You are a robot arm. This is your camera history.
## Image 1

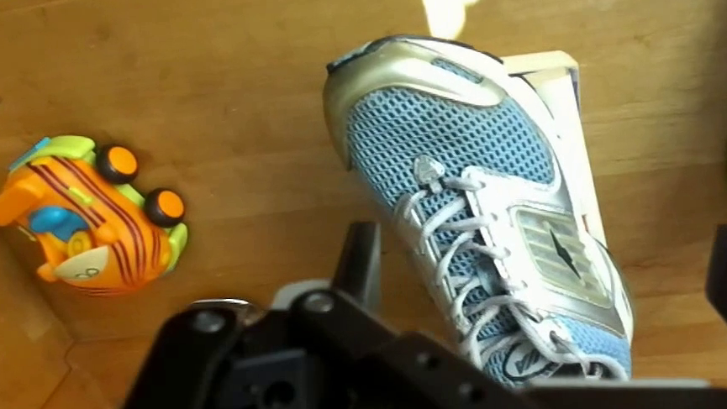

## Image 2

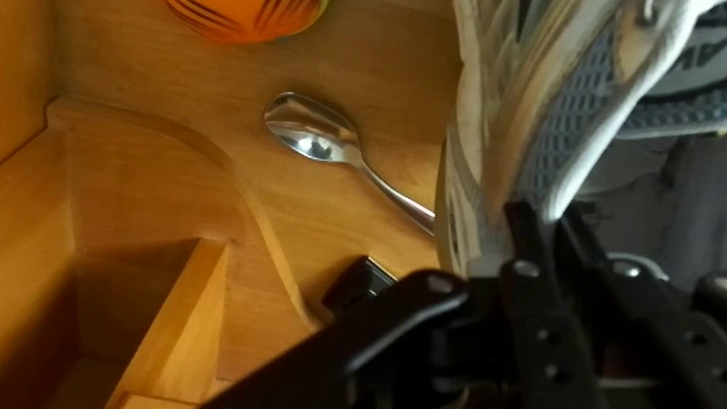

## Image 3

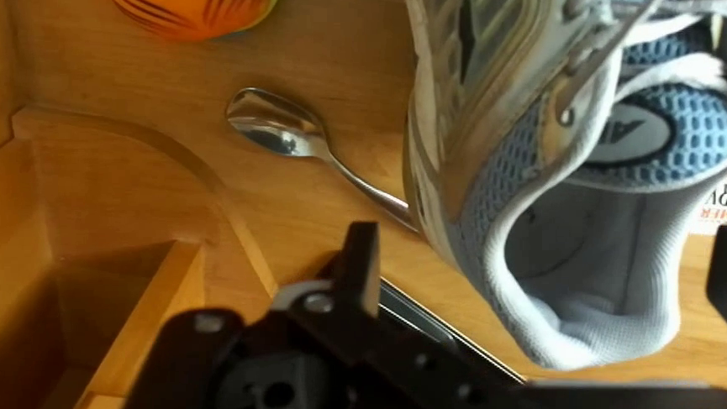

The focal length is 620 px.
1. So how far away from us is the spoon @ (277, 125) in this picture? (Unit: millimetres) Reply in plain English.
373 millimetres, roughly.
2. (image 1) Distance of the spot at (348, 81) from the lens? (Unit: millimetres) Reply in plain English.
Looks like 288 millimetres.
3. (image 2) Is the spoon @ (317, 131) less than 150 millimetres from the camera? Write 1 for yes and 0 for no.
0
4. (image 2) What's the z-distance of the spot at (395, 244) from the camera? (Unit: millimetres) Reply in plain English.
Roughly 433 millimetres from the viewpoint.
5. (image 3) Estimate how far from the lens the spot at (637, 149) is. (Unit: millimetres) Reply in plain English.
152 millimetres or so.
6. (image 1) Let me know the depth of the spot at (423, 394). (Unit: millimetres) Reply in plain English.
Approximately 85 millimetres.
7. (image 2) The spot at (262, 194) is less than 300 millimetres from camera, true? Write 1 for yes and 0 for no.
0
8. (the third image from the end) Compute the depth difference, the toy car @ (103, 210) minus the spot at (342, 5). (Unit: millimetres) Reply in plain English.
64 millimetres.
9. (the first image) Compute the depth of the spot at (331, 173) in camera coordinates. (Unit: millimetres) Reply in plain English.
The depth is 434 millimetres.
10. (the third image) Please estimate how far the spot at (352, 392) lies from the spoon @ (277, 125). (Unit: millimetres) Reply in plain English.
Around 288 millimetres, point to point.
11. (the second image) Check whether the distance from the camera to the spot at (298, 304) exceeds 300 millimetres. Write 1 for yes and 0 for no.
1
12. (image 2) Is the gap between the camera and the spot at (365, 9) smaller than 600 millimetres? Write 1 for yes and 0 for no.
1
